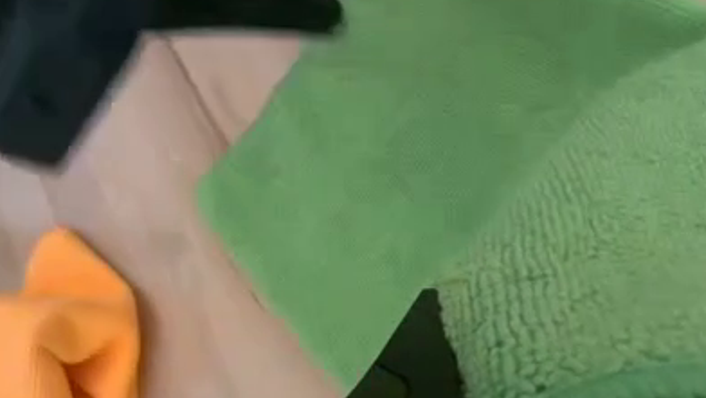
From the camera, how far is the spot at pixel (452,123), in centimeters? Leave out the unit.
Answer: 23.3
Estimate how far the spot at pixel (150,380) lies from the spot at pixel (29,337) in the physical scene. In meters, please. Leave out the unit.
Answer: 0.062
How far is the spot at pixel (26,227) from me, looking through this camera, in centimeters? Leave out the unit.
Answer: 40.6
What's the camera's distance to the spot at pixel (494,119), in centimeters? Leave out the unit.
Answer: 22.3
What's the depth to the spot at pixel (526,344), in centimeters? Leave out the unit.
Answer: 7.7
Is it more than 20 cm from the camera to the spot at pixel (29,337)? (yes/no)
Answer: yes
